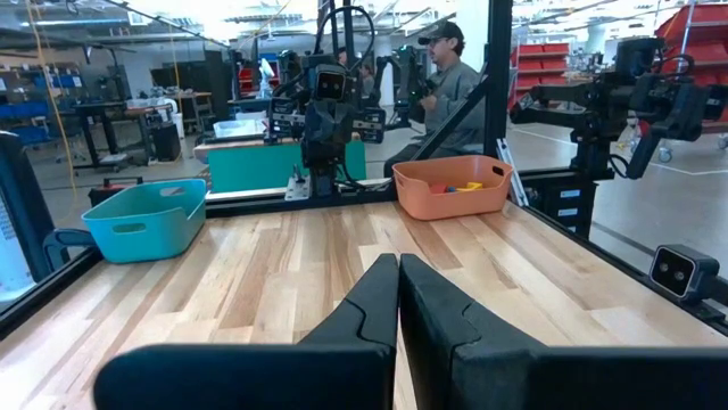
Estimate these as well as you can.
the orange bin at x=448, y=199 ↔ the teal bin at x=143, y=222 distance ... 0.481 metres.
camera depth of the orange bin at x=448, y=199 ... 0.641 metres.
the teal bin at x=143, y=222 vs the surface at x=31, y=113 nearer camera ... The teal bin at x=143, y=222.
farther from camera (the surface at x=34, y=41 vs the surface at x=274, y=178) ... The surface at x=34, y=41.
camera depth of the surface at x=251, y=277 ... 0.502 metres.
